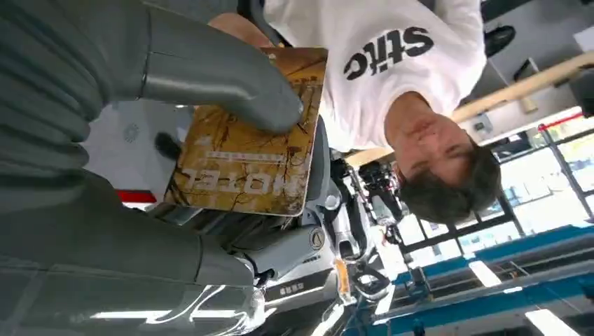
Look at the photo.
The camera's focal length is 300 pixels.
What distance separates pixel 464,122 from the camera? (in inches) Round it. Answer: The depth is 97 inches.
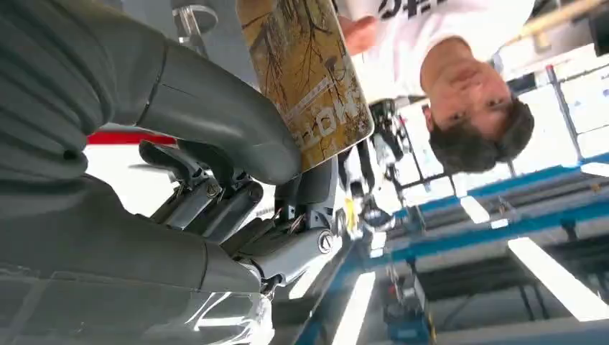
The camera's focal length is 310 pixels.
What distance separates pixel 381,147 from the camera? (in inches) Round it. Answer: The depth is 181 inches.
